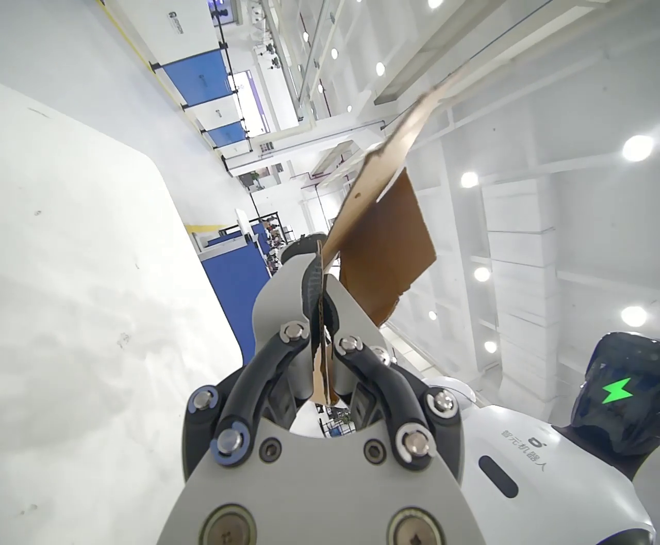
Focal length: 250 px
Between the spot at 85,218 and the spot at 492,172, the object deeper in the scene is the spot at 492,172.
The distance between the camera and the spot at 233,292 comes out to 1.2 m.
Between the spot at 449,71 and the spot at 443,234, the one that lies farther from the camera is the spot at 443,234.
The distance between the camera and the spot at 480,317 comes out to 8.8 m.
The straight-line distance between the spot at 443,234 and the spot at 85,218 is 10.1 m.
